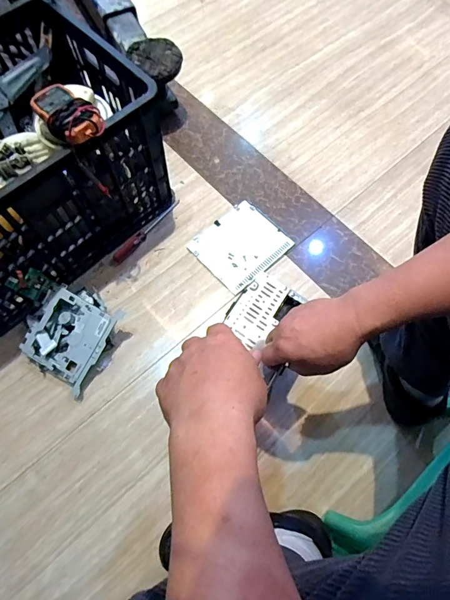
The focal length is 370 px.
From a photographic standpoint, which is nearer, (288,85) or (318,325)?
(318,325)

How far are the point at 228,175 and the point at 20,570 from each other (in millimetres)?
855

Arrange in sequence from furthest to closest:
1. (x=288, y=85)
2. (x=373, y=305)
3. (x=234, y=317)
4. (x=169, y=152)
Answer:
(x=288, y=85)
(x=169, y=152)
(x=234, y=317)
(x=373, y=305)

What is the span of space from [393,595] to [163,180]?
733mm

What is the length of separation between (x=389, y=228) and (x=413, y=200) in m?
0.097

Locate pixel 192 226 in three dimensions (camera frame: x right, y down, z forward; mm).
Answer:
(-72, -164, 831)

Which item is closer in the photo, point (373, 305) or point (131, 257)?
point (373, 305)

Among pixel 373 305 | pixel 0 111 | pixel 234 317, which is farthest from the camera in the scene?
pixel 0 111

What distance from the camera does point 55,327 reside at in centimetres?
71.2

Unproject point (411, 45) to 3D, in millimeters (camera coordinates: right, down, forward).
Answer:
(528, -720, 1050)

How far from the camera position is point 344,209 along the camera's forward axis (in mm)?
836

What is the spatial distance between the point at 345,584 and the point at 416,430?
0.467 metres

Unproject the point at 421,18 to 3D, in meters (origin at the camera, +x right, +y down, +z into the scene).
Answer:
(0.591, -0.847, 1.116)

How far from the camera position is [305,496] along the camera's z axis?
2.069ft

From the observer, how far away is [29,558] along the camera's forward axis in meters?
0.609

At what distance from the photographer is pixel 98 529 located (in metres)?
0.616

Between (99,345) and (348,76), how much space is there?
94.6 cm

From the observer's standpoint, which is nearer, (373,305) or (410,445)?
(373,305)

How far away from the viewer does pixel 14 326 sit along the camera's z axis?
744mm

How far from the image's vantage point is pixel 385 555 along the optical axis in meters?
0.292

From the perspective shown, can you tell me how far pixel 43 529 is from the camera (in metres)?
0.624

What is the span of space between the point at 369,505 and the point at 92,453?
48.1 centimetres

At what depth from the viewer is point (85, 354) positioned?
68.0 centimetres
